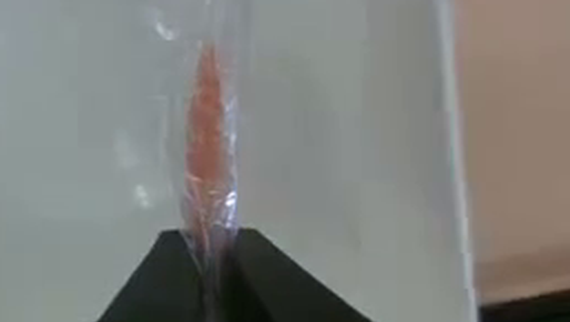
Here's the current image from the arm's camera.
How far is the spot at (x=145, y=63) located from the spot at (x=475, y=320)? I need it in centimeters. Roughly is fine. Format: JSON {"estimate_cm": 16}
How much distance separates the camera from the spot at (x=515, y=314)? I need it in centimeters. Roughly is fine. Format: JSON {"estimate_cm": 28}
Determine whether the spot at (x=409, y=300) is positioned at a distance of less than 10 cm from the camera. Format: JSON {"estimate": false}
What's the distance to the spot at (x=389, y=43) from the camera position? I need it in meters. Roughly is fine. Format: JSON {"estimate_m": 0.20}
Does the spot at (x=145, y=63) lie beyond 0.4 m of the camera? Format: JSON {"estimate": false}
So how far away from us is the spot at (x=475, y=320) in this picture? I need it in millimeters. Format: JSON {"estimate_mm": 279}
